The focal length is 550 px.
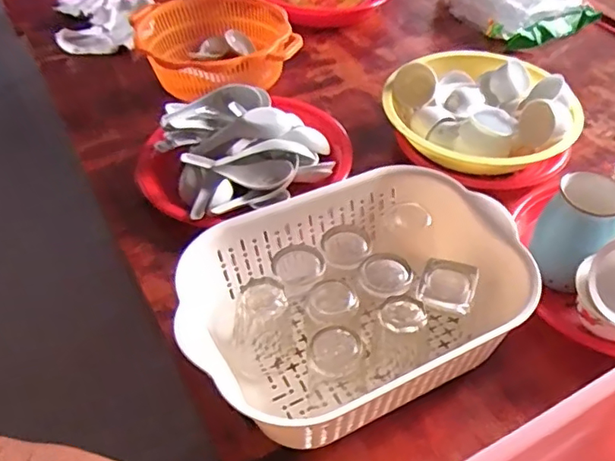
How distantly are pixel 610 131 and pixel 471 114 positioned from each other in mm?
245

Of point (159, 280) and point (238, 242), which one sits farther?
point (159, 280)

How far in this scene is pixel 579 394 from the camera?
36.2 centimetres

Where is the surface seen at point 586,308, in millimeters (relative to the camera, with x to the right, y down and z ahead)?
(263, 73, 491)

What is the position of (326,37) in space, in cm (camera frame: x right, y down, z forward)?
(3.7, -34.1, 100.6)

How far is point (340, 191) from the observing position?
1.837 feet

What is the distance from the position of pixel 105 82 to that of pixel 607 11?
91.3 centimetres

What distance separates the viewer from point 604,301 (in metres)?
0.498

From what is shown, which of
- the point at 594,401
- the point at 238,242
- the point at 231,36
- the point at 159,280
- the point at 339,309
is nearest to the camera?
the point at 594,401

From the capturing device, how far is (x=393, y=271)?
0.505 m

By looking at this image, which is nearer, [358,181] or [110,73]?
[358,181]

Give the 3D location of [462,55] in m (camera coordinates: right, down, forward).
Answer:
(0.222, -0.247, 0.779)

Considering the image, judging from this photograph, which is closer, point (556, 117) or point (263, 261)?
point (263, 261)

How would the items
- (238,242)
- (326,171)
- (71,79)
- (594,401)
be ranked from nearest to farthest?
(594,401) → (238,242) → (326,171) → (71,79)

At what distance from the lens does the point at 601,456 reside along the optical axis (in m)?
0.413

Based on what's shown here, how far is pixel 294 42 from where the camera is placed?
82.4 centimetres

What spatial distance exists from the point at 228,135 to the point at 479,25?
55.8 centimetres

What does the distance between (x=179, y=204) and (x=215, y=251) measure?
0.564ft

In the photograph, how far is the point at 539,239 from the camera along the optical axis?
54.8 centimetres

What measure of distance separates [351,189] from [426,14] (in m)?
0.729

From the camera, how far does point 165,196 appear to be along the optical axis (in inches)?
26.57

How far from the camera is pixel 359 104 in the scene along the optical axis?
2.752 feet

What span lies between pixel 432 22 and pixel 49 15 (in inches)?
27.99
